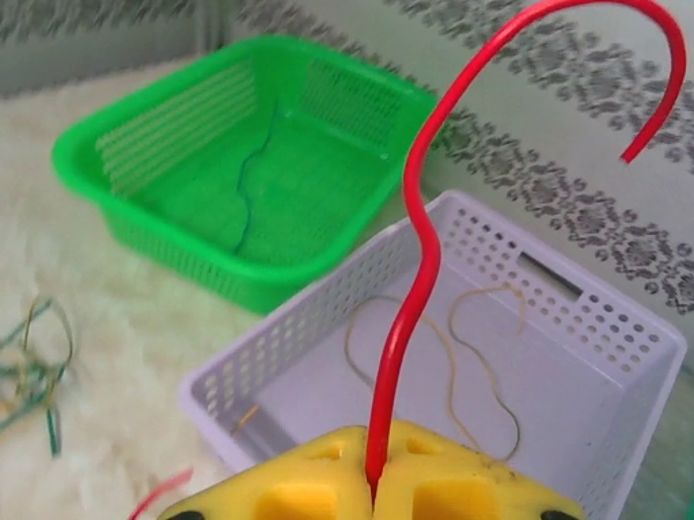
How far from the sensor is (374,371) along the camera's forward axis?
0.46 metres

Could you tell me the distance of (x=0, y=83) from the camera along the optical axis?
0.68 m

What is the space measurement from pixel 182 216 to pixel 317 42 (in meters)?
0.34

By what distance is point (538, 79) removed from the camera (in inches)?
21.15

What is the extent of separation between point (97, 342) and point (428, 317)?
0.950 feet

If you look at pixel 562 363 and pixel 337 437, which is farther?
pixel 562 363

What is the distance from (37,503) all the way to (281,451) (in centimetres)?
15.8

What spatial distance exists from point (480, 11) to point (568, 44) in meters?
0.10

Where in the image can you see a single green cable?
[250, 211]

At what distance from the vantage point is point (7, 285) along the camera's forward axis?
1.506 feet

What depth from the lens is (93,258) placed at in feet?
1.63

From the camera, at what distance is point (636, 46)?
1.518ft

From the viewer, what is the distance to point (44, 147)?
1.942ft

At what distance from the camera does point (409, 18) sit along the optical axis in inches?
24.13

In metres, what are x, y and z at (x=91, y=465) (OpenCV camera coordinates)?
(-0.174, 0.140, 0.371)

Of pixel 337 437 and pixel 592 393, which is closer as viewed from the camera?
pixel 337 437

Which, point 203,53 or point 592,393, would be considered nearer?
point 592,393

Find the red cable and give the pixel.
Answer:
[416, 314]

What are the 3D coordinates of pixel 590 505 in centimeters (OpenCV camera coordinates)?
(16.9, 17.1, 36.3)
